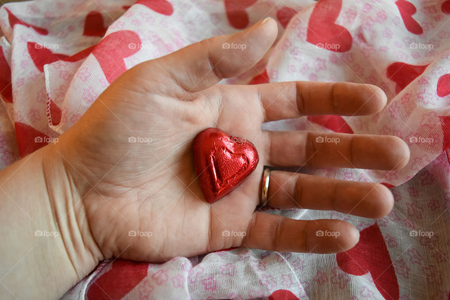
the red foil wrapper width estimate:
33 mm
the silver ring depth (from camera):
262 mm
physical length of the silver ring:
20 mm
